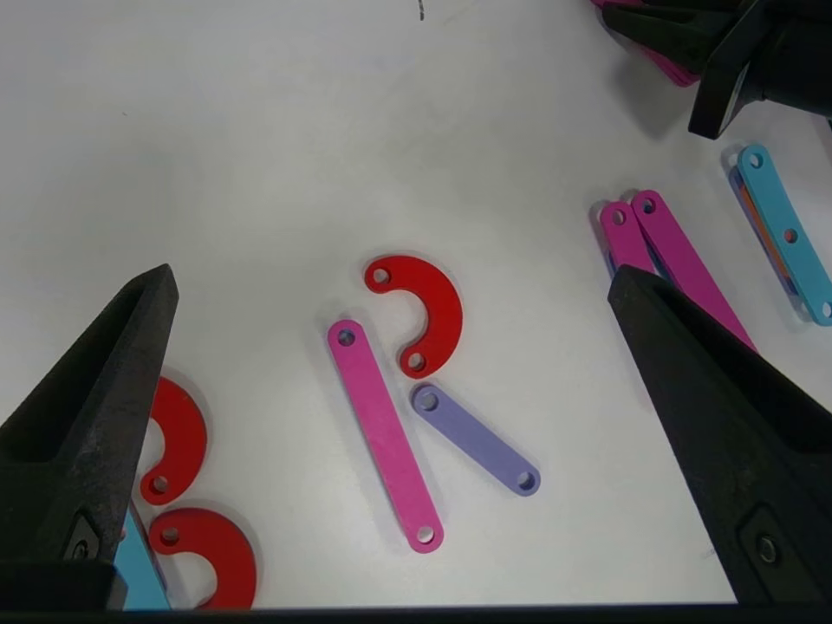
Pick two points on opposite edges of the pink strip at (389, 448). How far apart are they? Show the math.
Actual size ≈ 13.1 cm
Edges: (339, 322), (431, 551)
Apparent size = √((431 - 339)² + (551 - 322)²) = 247 px
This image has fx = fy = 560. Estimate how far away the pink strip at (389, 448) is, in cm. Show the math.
Distance from the camera = focal length × actual size / apparent size = 560 × 13.1 / 247 = 29.7 cm
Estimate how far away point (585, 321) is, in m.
0.33
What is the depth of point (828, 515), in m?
0.07
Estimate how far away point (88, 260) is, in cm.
29.5
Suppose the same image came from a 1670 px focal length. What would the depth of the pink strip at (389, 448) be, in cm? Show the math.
Distance from the camera = focal length × actual size / apparent size = 1670 × 13.1 / 247 = 88.6 cm
